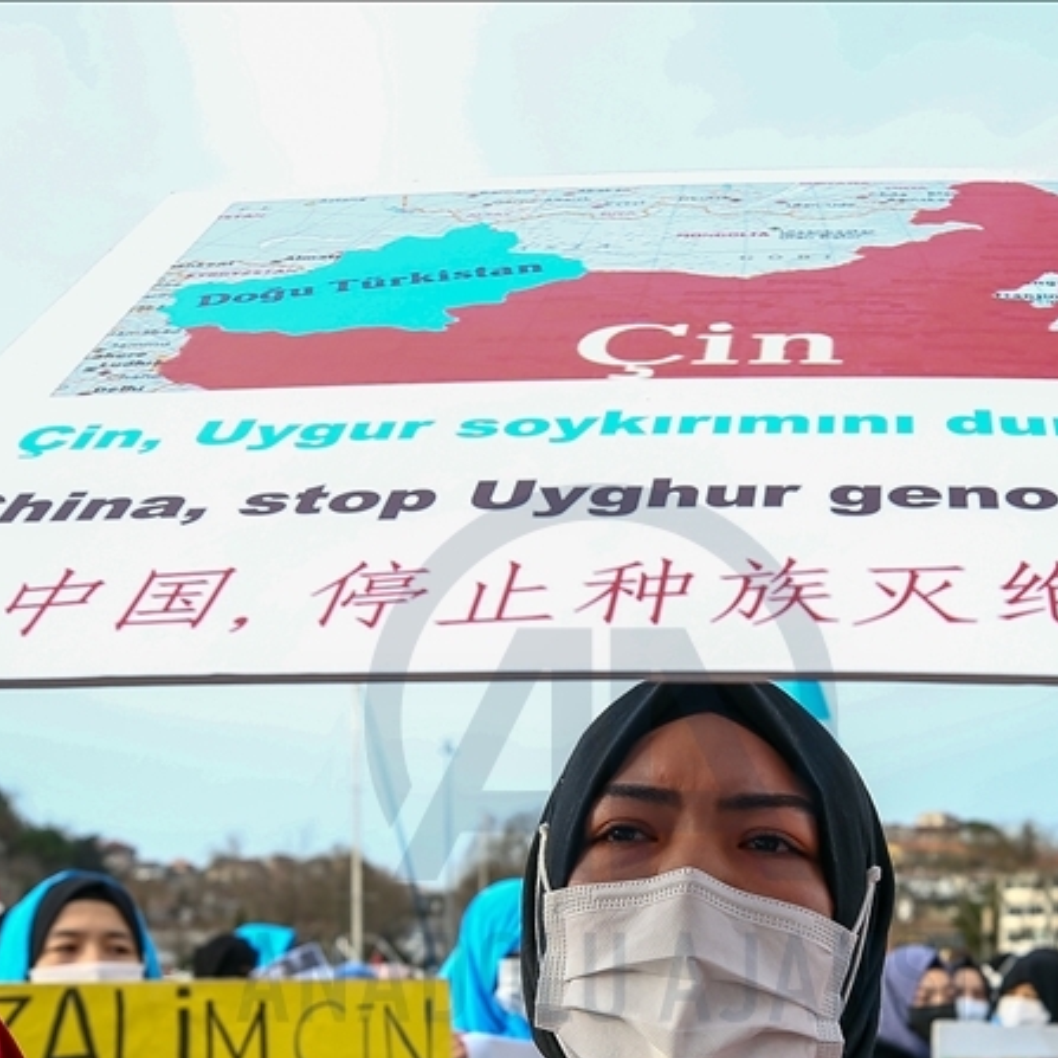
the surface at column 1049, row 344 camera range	103 centimetres
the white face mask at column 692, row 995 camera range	113 centimetres
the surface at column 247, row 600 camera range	92 centimetres
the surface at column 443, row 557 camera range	91 centimetres
